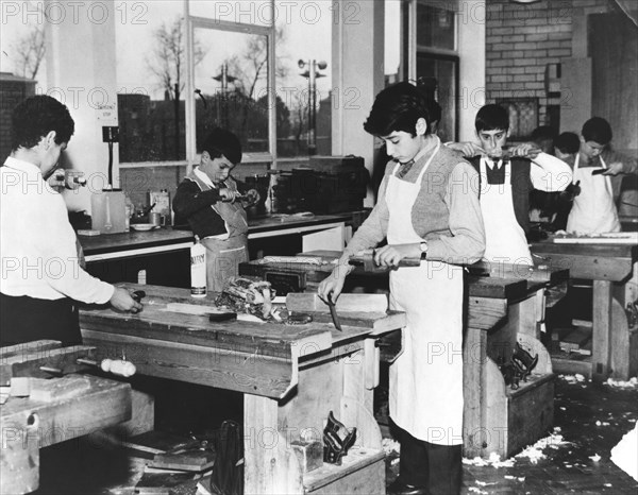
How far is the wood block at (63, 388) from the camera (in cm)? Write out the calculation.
Opposite edges: (29, 393), (91, 384)
Actual size across the view ~ 21.0 cm
Apparent size = sqrt((91 - 29)**2 + (393 - 384)**2) = 63 px
Focal length ~ 880 px
Depth = focal length * actual size / apparent size = 880 * 21.0 / 63 = 293.3 cm
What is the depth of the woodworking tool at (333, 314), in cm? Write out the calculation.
Opposite edges: (327, 294), (339, 331)
Actual size across the view ~ 16.1 cm
Apparent size = sqrt((339 - 327)**2 + (331 - 294)**2) = 39 px
Depth = focal length * actual size / apparent size = 880 * 16.1 / 39 = 363.3 cm
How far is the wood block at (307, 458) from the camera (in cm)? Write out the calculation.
Opposite edges: (307, 441), (307, 472)
Actual size across the view ~ 13.1 cm
Apparent size = 472 - 441 = 31 px
Depth = focal length * actual size / apparent size = 880 * 13.1 / 31 = 371.9 cm
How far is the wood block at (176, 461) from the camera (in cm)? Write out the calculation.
Opposite edges: (147, 461), (213, 461)
Actual size across the view ~ 32.7 cm
Apparent size = 213 - 147 = 66 px
Depth = focal length * actual size / apparent size = 880 * 32.7 / 66 = 436.0 cm
